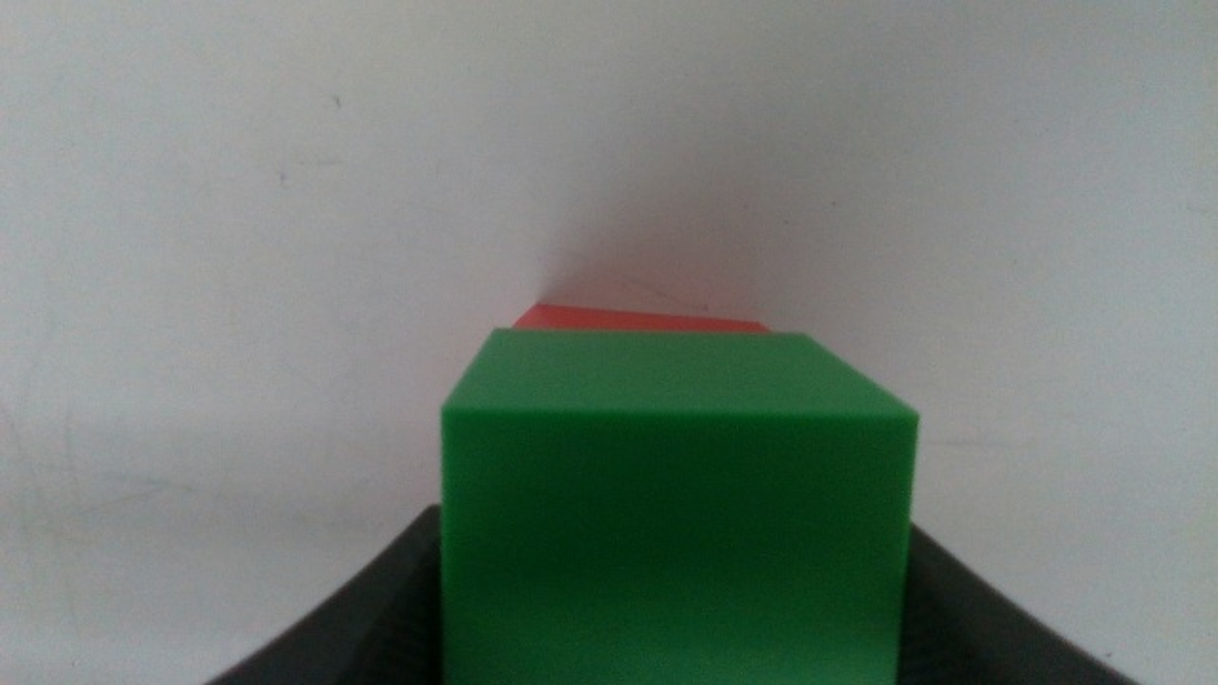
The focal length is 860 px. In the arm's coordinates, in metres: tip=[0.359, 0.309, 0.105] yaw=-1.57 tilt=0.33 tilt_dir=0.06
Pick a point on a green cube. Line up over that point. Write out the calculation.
Green cube: pixel (678, 514)
Going straight down, the gripper lands at: (649, 578)
Offset right in the picture ~ 0.003 m
Offset up in the picture ~ 0.014 m
Picture right, in the arm's axes = (cos(yaw), sin(yaw)) = (cos(-1.57), sin(-1.57)) = (0.001, -1.000)
Picture up, in the arm's axes = (-sin(yaw), cos(yaw)) = (1.000, 0.001)
Move = offset right * picture right + offset up * picture up = 0.003 * (0.001, -1.000) + 0.014 * (1.000, 0.001) = (0.014, -0.003) m
Target = tip + move = (0.359, 0.309) + (0.014, -0.003) = (0.373, 0.306) m
Length of the move = sqrt(0.014**2 + (-0.003)**2) = 0.014 m
Already lined up (within 0.02 m)? 0.014 < 0.02, so yes
